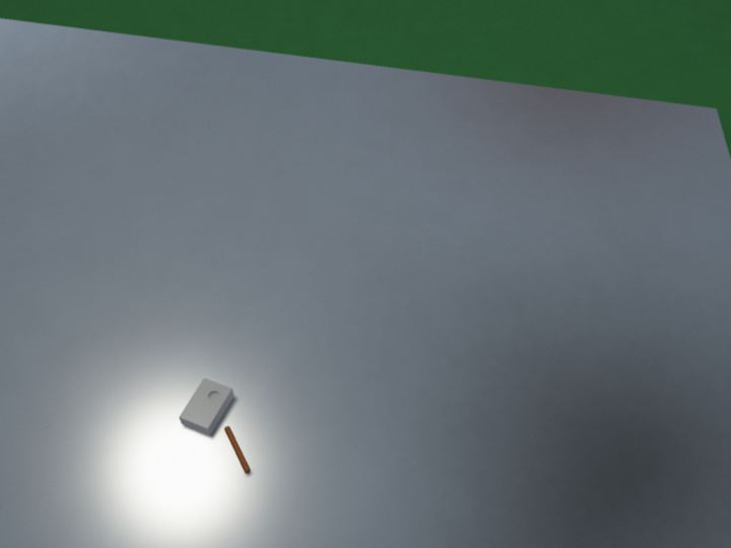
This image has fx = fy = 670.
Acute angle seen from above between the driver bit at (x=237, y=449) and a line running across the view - 60°
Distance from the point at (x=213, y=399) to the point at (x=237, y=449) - 7 cm
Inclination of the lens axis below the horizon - 50°
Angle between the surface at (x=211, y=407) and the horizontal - 0°
